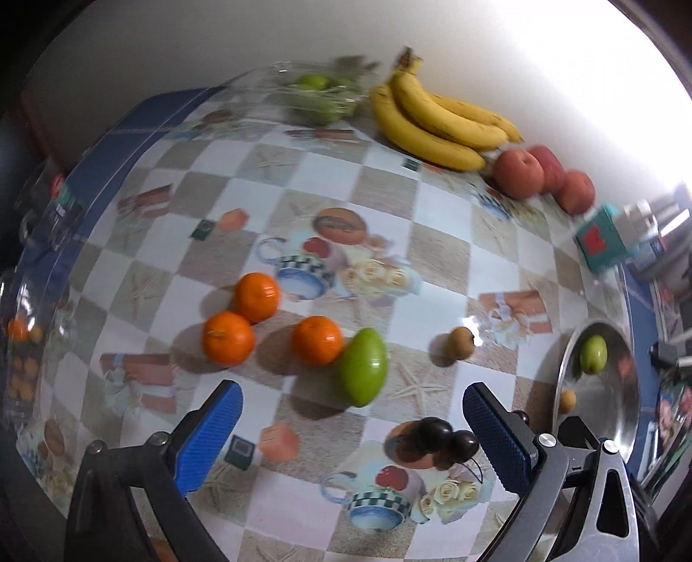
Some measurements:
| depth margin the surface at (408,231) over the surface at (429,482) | 0.075m |
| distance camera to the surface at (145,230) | 0.216m |
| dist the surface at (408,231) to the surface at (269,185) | 0.149m |
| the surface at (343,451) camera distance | 0.173m |
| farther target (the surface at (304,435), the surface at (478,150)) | The surface at (478,150) |
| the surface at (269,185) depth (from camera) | 0.247m |
